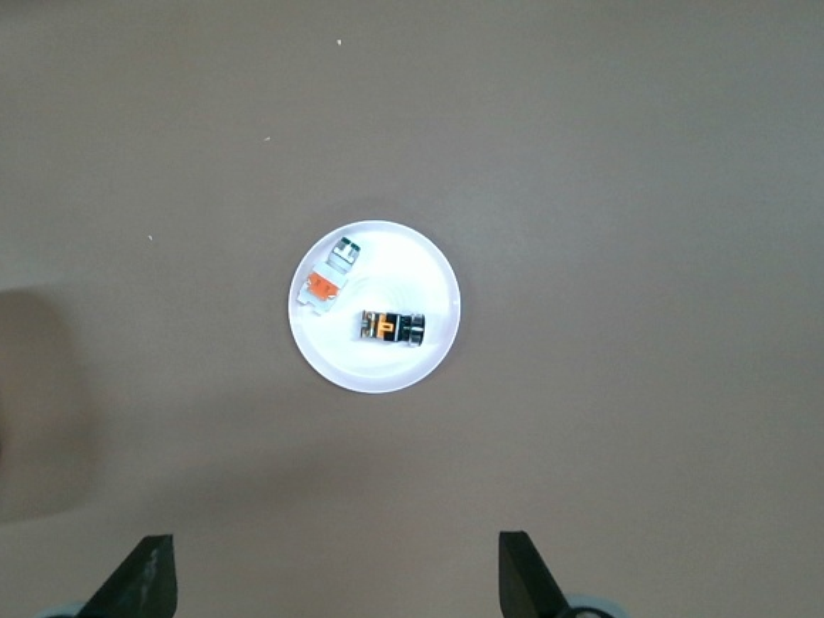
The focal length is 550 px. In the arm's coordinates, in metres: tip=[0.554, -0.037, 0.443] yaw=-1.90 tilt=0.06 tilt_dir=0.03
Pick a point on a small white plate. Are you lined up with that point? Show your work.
Small white plate: at (384, 372)
Spot straight below the gripper: (368, 374)
Gap right in the picture ≈ 0.017 m
Gap up in the picture ≈ 0.002 m
Picture right, in the arm's axes = (cos(yaw), sin(yaw)) = (cos(-1.90), sin(-1.90)) = (-0.323, -0.946)
Picture up, in the arm's axes = (-sin(yaw), cos(yaw)) = (0.946, -0.323)
Move = gap right * picture right + gap up * picture up = 0.017 * (-0.323, -0.946) + 0.002 * (0.946, -0.323) = (-0.004, -0.017) m
Goal = tip + move = (0.554, -0.037) + (-0.004, -0.017) = (0.550, -0.054) m
Length of the move = sqrt((-0.004)^2 + (-0.017)^2) = 0.017 m
Lined up (within 0.02 m)? 0.017 < 0.02, so yes
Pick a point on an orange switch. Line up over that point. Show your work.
Orange switch: at (391, 327)
Spot straight below the gripper: (368, 374)
Gap right in the picture ≈ 0.026 m
Gap up in the picture ≈ 0.052 m
Picture right, in the arm's axes = (cos(yaw), sin(yaw)) = (cos(-1.90), sin(-1.90)) = (-0.323, -0.946)
Picture up, in the arm's axes = (-sin(yaw), cos(yaw)) = (0.946, -0.323)
Move = gap right * picture right + gap up * picture up = 0.026 * (-0.323, -0.946) + 0.052 * (0.946, -0.323) = (0.041, -0.041) m
Goal = tip + move = (0.554, -0.037) + (0.041, -0.041) = (0.595, -0.078) m
Length of the move = sqrt(0.041^2 + (-0.041)^2) = 0.058 m
Lined up before moving (within 0.02 m)? 0.058 >= 0.02, so no
